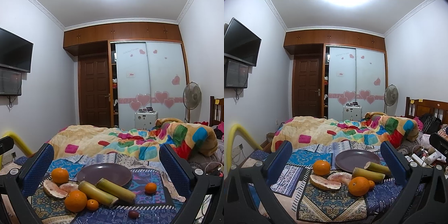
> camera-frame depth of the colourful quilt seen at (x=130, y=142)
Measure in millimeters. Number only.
920
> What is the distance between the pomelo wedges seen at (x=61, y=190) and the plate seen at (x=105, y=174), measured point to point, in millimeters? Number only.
179
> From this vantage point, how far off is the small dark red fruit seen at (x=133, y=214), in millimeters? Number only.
217
